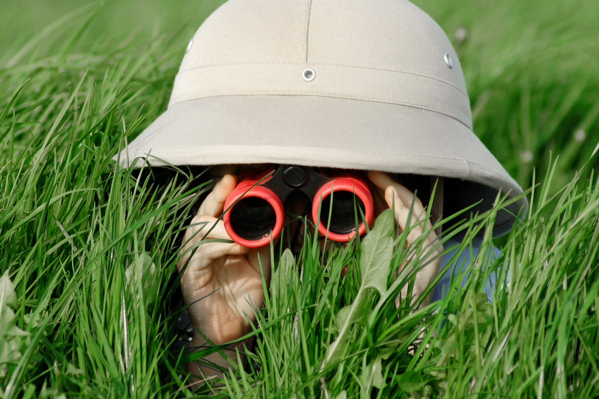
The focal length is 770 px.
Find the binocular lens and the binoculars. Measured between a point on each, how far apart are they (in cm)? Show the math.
Binocular lens: pixel (252, 218), depth ≈ 54.1 cm
Binoculars: pixel (278, 185), depth ≈ 55.3 cm
Offset across the image ≈ 2.9 cm
Depth offset = 55.3 - 54.1 = 1.2 cm
Total distance = √(offset across the image² + depth offset²) = √(2.9² + 1.2²) = 3.1 cm
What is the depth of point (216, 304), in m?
0.580
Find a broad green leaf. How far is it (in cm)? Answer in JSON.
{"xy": [370, 279], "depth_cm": 45.4}
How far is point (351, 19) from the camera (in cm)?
59.2
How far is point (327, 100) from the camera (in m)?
0.570
